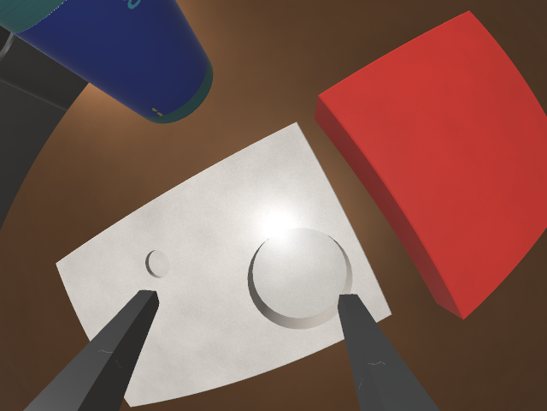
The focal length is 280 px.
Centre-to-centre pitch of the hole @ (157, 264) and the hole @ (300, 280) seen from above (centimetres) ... 8 centimetres
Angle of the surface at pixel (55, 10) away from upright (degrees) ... 1°
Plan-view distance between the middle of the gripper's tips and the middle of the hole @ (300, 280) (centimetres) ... 2 centimetres
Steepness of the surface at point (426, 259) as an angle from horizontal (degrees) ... 90°
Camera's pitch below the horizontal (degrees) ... 85°
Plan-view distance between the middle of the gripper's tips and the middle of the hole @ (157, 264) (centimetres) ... 6 centimetres
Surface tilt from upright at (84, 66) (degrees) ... 0°
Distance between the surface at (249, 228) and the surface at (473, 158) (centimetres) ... 13 centimetres
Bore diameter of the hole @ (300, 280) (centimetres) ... 5 centimetres
